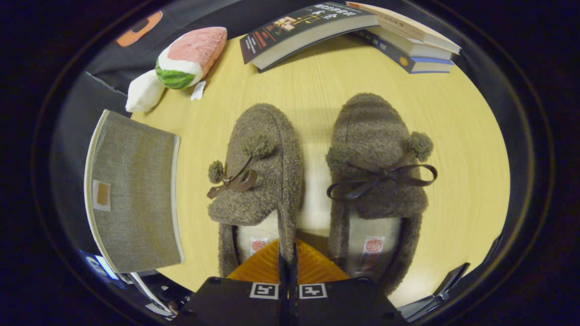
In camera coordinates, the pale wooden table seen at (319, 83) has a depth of 8 in.
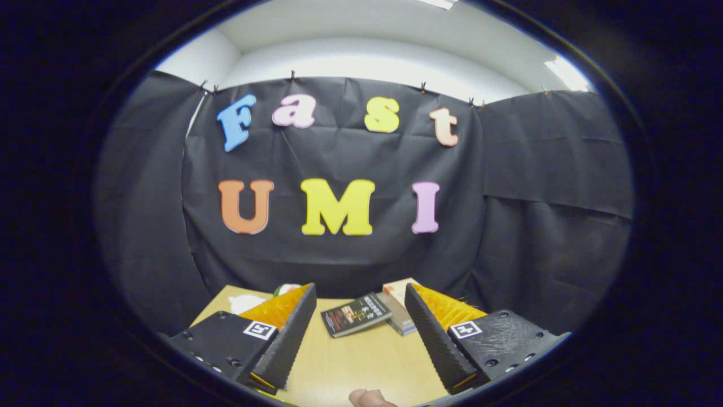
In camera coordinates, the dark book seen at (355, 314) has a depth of 23 in.
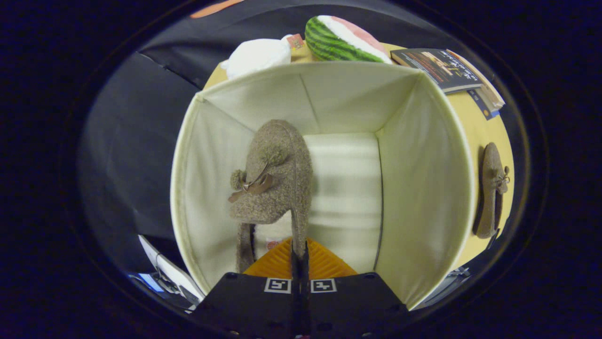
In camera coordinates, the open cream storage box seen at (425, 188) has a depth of 4 in.
